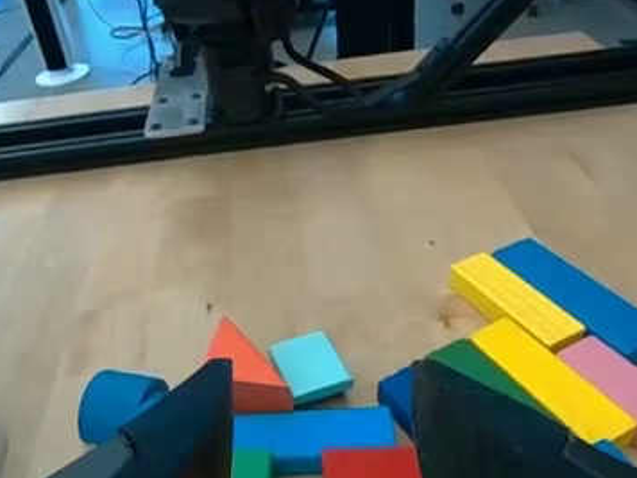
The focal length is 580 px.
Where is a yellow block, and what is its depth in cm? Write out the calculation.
Location: (569, 396)
Edge pixels: (484, 328), (625, 443)
Size in the image = sqrt((625 - 484)^2 + (443 - 328)^2) = 182 px
Actual size: about 7.4 cm
Distance from the camera = focal length * actual size / size in the image = 580 * 7.4 / 182 = 23.6 cm
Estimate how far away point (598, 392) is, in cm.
24.1
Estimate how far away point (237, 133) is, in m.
0.47
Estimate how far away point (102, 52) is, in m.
3.38
